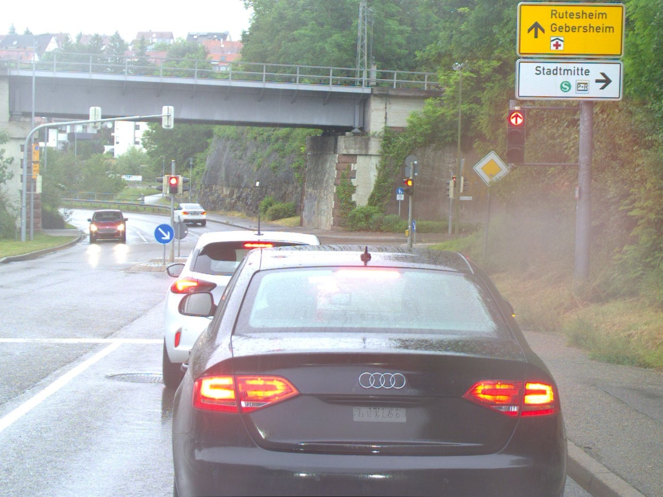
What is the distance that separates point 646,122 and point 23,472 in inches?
667

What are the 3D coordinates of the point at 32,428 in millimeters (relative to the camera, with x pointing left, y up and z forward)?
(2173, -1295, 10262)

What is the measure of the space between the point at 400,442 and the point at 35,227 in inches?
2425

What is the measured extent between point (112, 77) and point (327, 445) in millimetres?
72972

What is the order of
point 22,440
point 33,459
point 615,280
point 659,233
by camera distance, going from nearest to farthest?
point 33,459, point 22,440, point 615,280, point 659,233

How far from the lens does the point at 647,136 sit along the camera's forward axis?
76.6ft

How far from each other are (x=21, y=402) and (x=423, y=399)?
22.2 ft

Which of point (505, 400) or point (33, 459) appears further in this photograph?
point (33, 459)

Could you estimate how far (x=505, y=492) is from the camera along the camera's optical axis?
5669 millimetres

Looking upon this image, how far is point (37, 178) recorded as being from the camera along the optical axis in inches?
2580

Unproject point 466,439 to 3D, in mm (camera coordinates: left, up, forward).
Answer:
(-541, -759, 5705)

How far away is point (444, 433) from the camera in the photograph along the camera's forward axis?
5.71m

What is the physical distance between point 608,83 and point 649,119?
3.89 metres

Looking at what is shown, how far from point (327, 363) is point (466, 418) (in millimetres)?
607

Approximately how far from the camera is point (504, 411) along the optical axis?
576cm

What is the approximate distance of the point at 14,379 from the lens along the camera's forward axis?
13456 mm

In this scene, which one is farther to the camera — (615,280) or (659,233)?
(659,233)

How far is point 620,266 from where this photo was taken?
2206 centimetres

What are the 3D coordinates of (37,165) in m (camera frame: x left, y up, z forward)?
(13.61, 3.85, 65.49)

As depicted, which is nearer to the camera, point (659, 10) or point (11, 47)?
point (659, 10)

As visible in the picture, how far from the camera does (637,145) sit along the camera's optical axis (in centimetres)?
2308

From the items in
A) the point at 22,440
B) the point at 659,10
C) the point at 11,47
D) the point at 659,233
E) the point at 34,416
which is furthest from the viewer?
the point at 11,47

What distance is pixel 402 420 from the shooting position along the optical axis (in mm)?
5691
